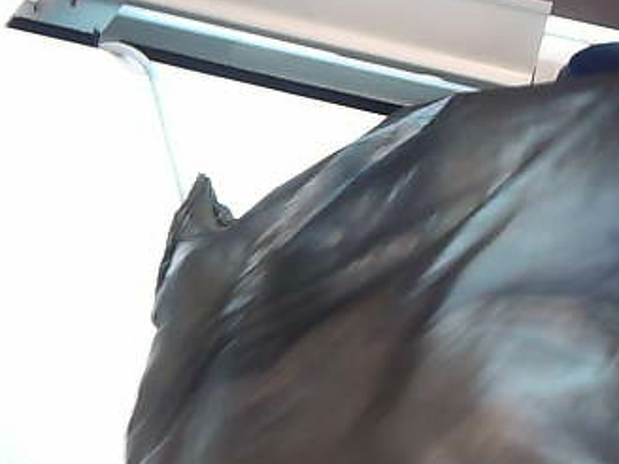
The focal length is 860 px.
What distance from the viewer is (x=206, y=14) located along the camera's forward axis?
0.683 m

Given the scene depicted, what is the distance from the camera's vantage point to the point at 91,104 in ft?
1.980

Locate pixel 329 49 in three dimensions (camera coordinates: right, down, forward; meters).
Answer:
(0.016, -0.138, 0.658)

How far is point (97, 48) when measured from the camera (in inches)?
25.43

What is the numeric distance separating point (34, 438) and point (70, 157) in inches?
7.84

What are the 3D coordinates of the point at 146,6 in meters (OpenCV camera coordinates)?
(-0.123, -0.172, 0.684)

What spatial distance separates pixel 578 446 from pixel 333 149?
0.388 metres

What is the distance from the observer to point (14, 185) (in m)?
0.551

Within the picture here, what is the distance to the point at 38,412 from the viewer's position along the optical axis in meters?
0.446

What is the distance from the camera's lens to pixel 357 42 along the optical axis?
2.185 feet

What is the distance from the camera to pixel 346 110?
2.003 feet

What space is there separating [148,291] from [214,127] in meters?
0.142

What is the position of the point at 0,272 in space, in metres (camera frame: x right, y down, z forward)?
(-0.170, 0.023, 0.506)

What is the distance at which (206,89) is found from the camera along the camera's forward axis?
0.619 m

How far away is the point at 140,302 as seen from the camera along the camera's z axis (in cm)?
49.4
